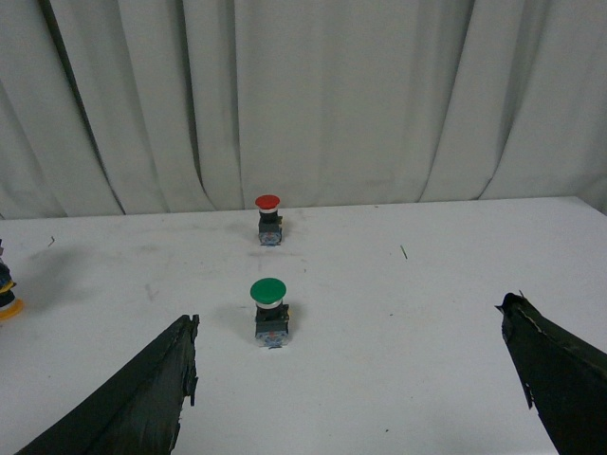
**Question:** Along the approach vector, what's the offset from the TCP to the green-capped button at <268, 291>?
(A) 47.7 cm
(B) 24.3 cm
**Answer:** (B)

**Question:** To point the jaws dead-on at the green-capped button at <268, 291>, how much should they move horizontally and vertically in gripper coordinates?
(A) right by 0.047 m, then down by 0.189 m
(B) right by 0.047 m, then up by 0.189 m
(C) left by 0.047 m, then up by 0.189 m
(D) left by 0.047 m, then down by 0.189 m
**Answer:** (D)

